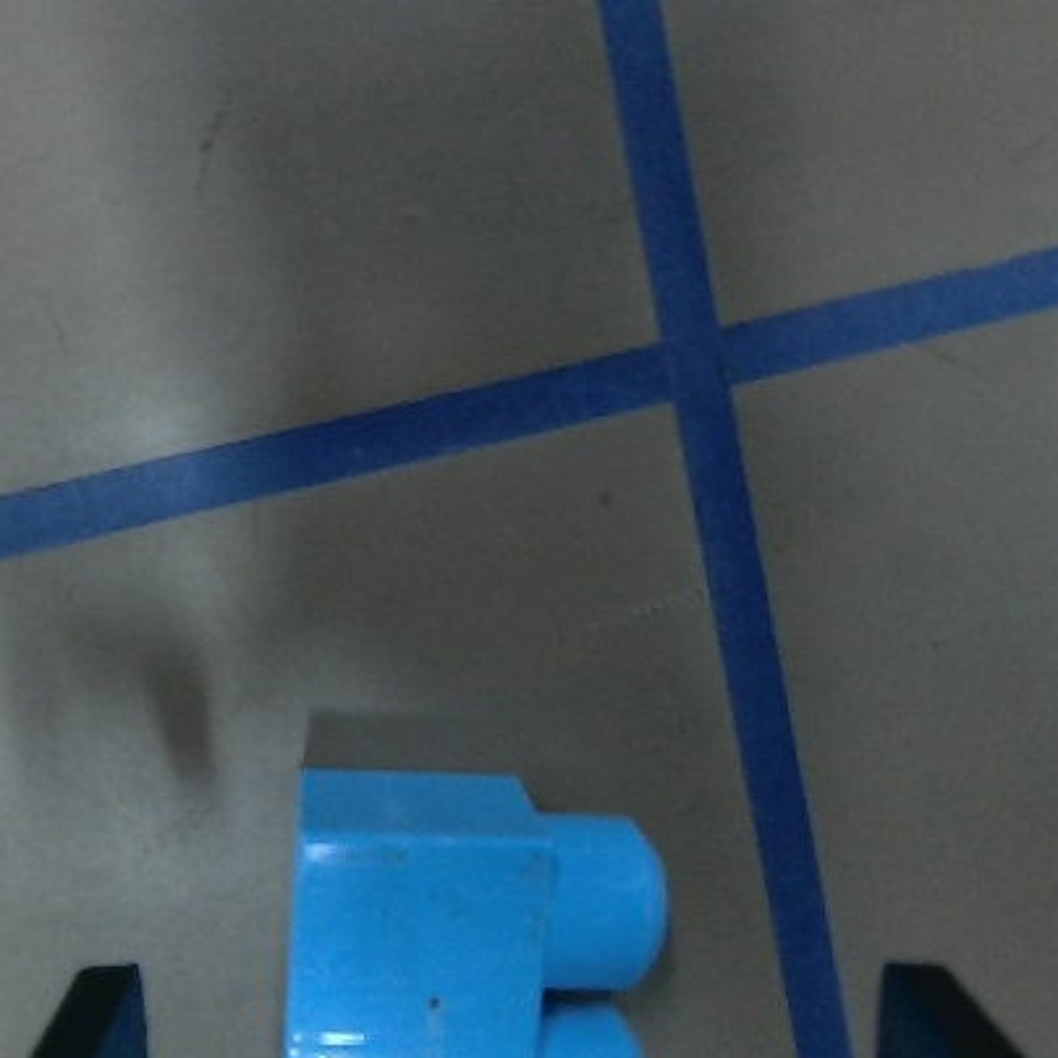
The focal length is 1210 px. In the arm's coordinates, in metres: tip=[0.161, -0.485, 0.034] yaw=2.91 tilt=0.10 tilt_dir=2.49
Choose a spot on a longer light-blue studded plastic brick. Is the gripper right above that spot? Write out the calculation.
Longer light-blue studded plastic brick: pixel (420, 991)
Going straight down, the gripper lands at: (511, 957)
Gap right in the image ≈ -0.012 m
Gap up in the image ≈ -0.004 m
Image right, in the arm's axes = (cos(yaw), sin(yaw)) = (cos(2.91), sin(2.91)) = (-0.973, 0.230)
Image up, in the arm's axes = (-sin(yaw), cos(yaw)) = (-0.230, -0.973)
Move = gap right × image right + gap up × image up = -0.012 × (-0.973, 0.230) + (-0.004) × (-0.230, -0.973) = (0.013, 0.001) m
Target = tip + move = (0.161, -0.485) + (0.013, 0.001) = (0.174, -0.484) m
Distance to move = √(0.013² + 0.001²) = 0.013 m
Lined up (within 0.02 m)? 0.013 < 0.02, so yes
